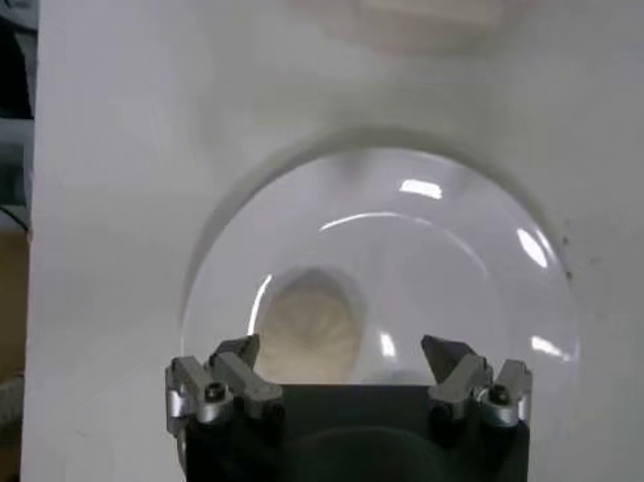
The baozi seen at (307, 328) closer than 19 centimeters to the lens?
no

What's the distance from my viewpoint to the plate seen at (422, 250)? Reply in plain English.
That's 35.7 centimeters.

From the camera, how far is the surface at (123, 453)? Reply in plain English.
It's about 33.9 centimeters away.

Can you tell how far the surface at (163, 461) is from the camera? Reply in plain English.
34.1 centimeters, roughly.

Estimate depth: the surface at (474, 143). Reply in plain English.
Estimated at 36.7 centimeters.

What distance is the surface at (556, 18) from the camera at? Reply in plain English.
That's 37.4 centimeters.

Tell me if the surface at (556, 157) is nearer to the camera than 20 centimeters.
no

